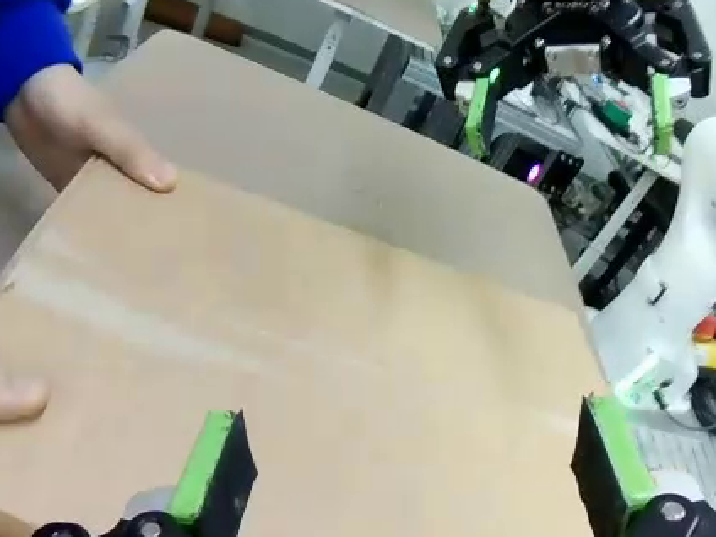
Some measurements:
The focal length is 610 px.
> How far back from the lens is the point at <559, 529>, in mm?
Looks like 265 mm.
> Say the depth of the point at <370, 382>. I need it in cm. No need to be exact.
Somewhere near 29 cm.
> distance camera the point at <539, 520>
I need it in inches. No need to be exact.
Looks like 10 in.
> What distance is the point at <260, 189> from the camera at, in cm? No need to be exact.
Looks like 57 cm.
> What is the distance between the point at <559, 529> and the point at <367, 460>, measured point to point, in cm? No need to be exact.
It's about 10 cm.
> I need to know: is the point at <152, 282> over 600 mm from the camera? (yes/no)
No.
